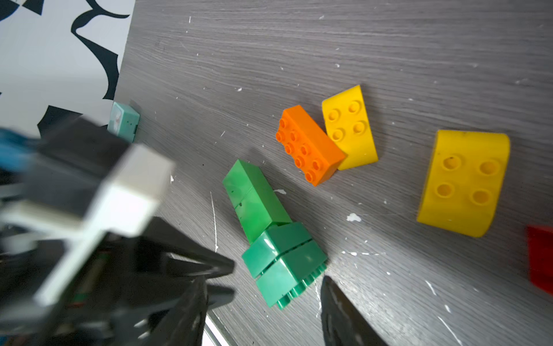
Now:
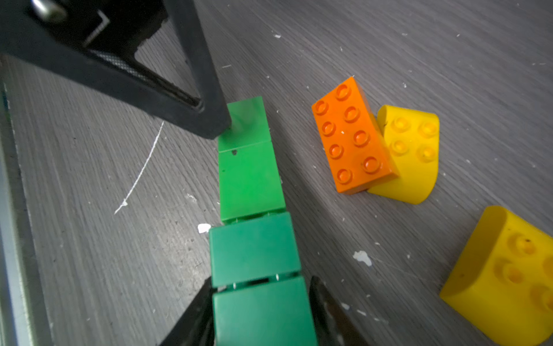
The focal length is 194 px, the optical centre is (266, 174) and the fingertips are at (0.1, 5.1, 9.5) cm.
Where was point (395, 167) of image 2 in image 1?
[338, 154]
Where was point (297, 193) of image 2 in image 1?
[296, 195]
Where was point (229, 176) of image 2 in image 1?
[244, 219]
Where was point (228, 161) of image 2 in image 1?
[240, 211]
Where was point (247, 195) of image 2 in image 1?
[255, 225]
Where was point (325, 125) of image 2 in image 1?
[286, 147]
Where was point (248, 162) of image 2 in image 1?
[249, 206]
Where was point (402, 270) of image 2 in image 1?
[383, 214]
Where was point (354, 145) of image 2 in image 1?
[303, 155]
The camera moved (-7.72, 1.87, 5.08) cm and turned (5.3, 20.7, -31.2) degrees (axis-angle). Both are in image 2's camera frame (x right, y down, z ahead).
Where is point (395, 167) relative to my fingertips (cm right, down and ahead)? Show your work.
Same point in image 1: (338, 154)
Lens distortion: small
Corrected for the turn = (338, 154) rotated by (-5.3, -20.7, 31.2) degrees = (263, 192)
Parallax in x = 263 − 395 = -132 px
Pixels from centre = 263 − 266 = -3 px
Depth = (focal length × move right − pixels from centre × move ahead) ÷ parallax = (194 × (-7.72) − (-3) × 5.08) ÷ (-132) = (-1497.68 − (-15.24)) ÷ (-132) = -1482.44 ÷ (-132) = 11.2 cm
Right of the camera = (x − centre x) × depth ÷ focal length = (395 − 266) × 11.2 ÷ 194 = 7.4 cm
Down from the camera = (y − centre y) × depth ÷ focal length = (167 − 174) × 11.2 ÷ 194 = -0.4 cm
Offset = (right, down, depth) − fingertips = (7.4, -0.4, 11.2) − (0.1, 5.1, 9.5) = (7.3, -5.5, 1.7) cm
Between the fingers? no
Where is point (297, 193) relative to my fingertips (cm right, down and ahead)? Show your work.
Same point in image 1: (296, 195)
Lens distortion: small
Corrected for the turn = (296, 195) rotated by (-5.3, -20.7, 31.2) degrees = (207, 207)
Parallax in x = 207 − 297 = -90 px
Pixels from centre = 207 − 266 = -59 px
Depth = (focal length × move right − pixels from centre × move ahead) ÷ parallax = (194 × (-7.72) − (-59) × 5.08) ÷ (-90) = (-1497.68 − (-299.72)) ÷ (-90) = -1197.96 ÷ (-90) = 13.3 cm
Right of the camera = (x − centre x) × depth ÷ focal length = (297 − 266) × 13.3 ÷ 194 = 2.1 cm
Down from the camera = (y − centre y) × depth ÷ focal length = (193 − 174) × 13.3 ÷ 194 = 1.3 cm
Offset = (right, down, depth) − fingertips = (2.1, 1.3, 13.3) − (0.1, 5.1, 9.5) = (2.0, -3.8, 3.8) cm
Between the fingers? no
